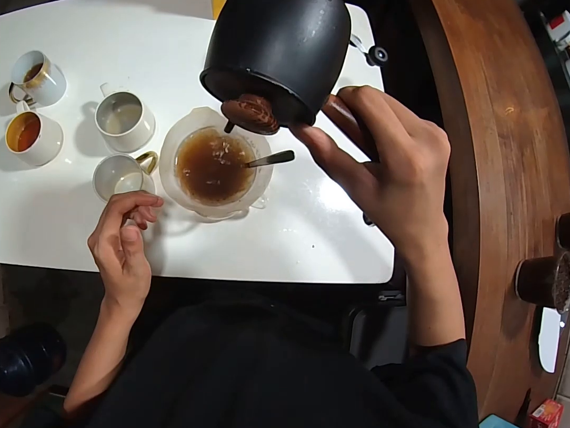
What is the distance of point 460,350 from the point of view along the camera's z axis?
0.965 feet

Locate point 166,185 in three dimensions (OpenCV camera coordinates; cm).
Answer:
(-12.5, -3.2, 32.8)

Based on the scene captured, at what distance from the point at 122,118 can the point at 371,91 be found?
1.497 feet

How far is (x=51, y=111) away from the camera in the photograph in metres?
0.465

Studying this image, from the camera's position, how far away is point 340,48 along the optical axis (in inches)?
7.14

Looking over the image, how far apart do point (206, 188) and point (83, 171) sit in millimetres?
292

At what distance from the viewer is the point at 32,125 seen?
0.427 metres

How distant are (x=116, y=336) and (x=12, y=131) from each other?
40.0 cm

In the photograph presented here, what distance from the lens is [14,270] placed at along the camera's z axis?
3.839 ft

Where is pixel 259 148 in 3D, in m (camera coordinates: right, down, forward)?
(-0.027, -0.073, 0.359)

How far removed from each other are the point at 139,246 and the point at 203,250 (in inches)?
8.93

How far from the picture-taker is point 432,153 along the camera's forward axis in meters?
0.172

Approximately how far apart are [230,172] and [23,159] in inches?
16.20

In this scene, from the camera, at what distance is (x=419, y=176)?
17.3 centimetres

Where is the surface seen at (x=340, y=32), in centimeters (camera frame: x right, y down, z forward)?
(4.2, -11.2, 18.0)

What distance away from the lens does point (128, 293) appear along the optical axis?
0.963 ft

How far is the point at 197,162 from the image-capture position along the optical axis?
0.355m

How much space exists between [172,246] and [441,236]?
15.57 inches
